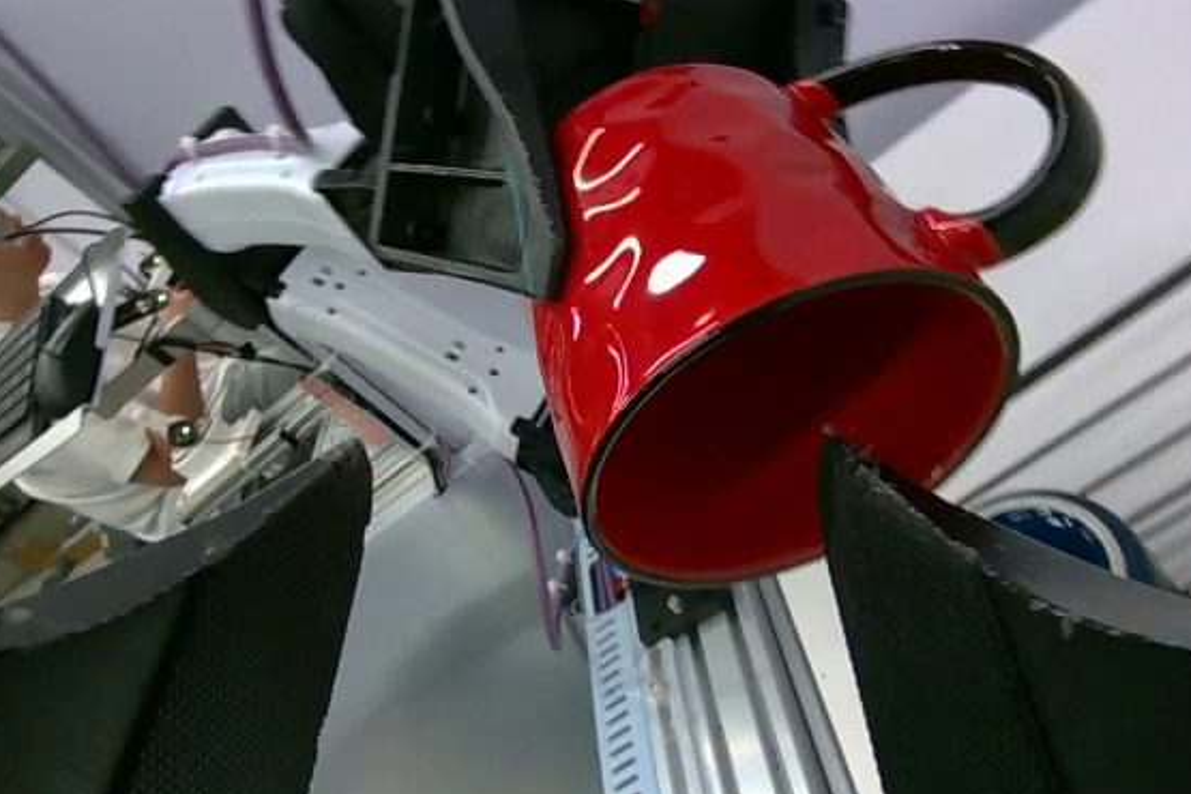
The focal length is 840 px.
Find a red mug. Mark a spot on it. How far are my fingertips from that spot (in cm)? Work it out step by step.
Where the fingertips would meet: pixel (590, 460), depth ~ 14.9 cm
Red mug: pixel (756, 303), depth ~ 13.0 cm
Ahead = object depth - fingertip depth = 13.0 - 14.9 = -1.9 cm
Right of the fingertips ~ 2.6 cm
Down from the fingertips ~ -2.7 cm
Straight-line distance = sqrt(ahead**2 + right**2 + down**2) = sqrt((-1.9)**2 + 2.6**2 + (-2.7)**2) = 4.2 cm
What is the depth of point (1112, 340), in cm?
48.0
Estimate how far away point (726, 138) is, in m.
0.157
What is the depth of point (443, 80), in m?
0.217
